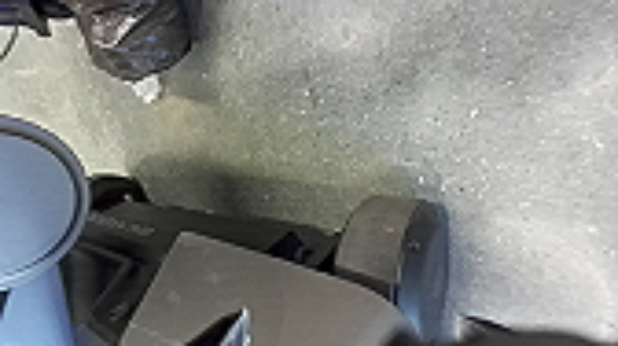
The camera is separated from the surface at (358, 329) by 8 in.
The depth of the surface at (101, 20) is 15 in.
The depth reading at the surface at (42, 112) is 33 in.
